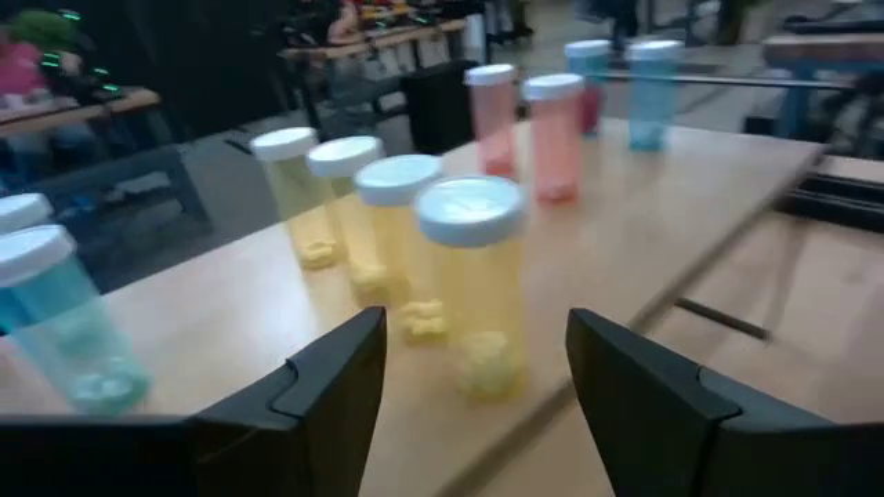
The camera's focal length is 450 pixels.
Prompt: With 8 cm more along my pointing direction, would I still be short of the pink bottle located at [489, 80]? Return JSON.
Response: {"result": true}

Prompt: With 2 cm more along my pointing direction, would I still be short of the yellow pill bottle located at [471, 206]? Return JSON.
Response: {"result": false}

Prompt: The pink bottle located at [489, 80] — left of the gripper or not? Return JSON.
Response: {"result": false}

